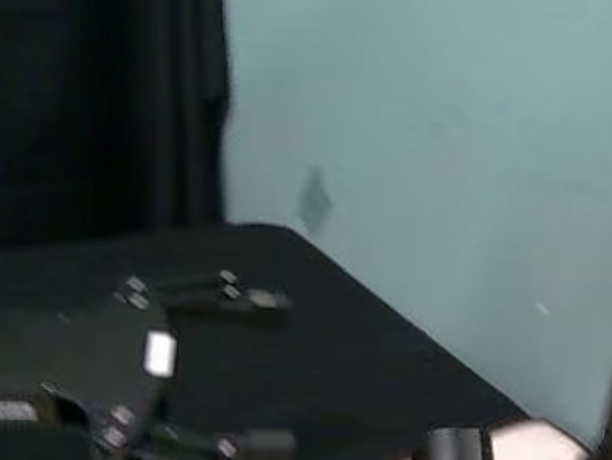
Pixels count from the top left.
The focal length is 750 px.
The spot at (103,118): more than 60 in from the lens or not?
no
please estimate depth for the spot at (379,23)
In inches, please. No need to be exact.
approximately 25 in
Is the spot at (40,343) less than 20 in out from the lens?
yes
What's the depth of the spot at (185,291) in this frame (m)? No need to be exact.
approximately 0.36 m
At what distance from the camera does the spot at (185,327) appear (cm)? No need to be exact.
approximately 63 cm
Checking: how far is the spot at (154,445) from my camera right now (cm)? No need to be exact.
approximately 30 cm
